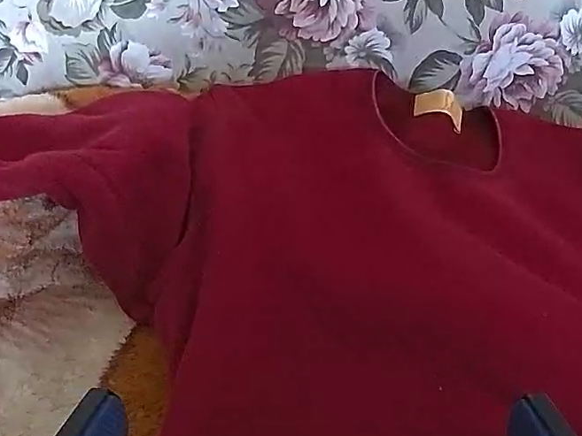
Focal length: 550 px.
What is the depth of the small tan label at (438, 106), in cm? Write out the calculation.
True span ≈ 3.7 cm
Edges: (413, 97), (463, 115)
Span in the image = √((463 - 413)² + (115 - 97)²) = 53 px
Distance = focal length · true span / span in the image = 550 · 3.7 / 53 = 38.4 cm
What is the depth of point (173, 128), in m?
0.27
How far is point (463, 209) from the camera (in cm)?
29.0
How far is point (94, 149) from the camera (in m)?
0.23
